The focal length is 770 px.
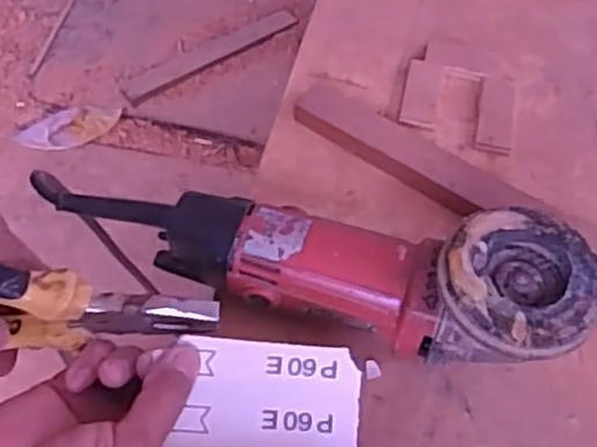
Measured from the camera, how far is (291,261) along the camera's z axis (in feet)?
1.53

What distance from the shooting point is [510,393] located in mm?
485

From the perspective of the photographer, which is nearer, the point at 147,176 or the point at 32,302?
the point at 32,302

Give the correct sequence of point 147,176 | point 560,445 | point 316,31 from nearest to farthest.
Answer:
point 560,445 < point 316,31 < point 147,176

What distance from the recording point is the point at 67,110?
1.77 metres

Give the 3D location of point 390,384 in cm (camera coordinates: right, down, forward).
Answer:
(5.8, 10.2, 48.6)

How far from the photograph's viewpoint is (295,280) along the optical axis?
468mm

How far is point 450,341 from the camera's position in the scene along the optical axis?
452 mm

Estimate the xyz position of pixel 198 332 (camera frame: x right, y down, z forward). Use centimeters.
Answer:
(-5.5, 6.0, 42.4)

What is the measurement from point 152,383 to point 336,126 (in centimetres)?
26.8

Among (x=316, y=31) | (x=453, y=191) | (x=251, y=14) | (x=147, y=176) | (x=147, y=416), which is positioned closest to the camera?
(x=147, y=416)

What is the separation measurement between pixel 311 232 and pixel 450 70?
0.24 metres

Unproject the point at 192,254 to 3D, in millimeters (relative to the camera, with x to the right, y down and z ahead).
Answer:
(-66, 20, 487)

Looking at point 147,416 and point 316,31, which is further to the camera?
point 316,31

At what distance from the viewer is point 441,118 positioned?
609mm

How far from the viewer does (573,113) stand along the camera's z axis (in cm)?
62.7

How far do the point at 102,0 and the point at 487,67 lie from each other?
5.195 feet

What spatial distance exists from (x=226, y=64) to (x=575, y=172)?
135.7cm

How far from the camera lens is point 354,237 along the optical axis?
477 millimetres

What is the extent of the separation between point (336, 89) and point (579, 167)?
20.1cm

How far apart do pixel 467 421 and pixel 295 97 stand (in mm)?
284

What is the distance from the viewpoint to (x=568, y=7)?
27.40 inches
